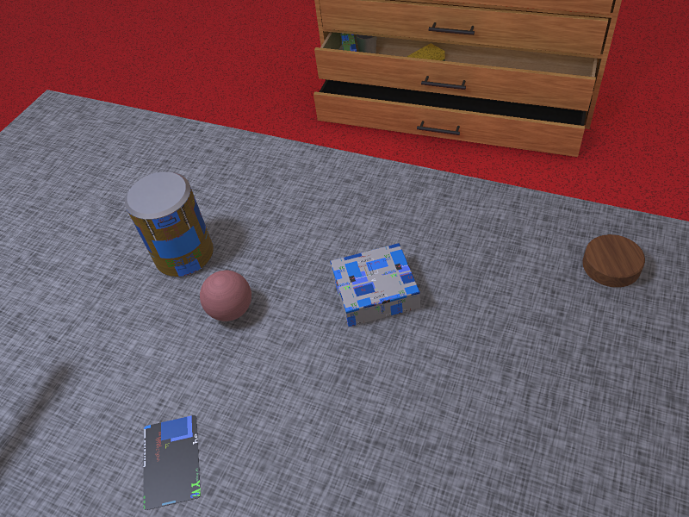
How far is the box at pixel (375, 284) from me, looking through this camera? 69.8 centimetres
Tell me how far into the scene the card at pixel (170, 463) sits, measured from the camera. 62.1 centimetres
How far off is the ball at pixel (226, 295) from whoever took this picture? 68.3 centimetres
